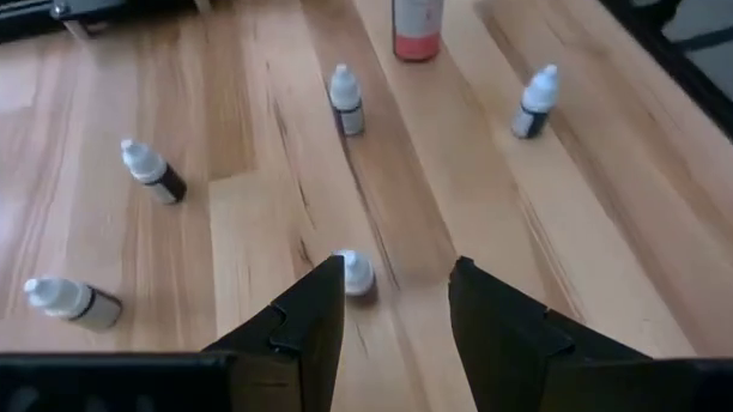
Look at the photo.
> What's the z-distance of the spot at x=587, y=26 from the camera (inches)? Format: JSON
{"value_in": 11.5}
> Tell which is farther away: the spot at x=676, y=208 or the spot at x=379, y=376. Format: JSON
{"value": "spot at x=676, y=208"}
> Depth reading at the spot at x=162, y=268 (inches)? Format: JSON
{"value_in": 8.6}
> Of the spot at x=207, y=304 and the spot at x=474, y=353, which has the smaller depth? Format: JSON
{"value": "spot at x=474, y=353"}
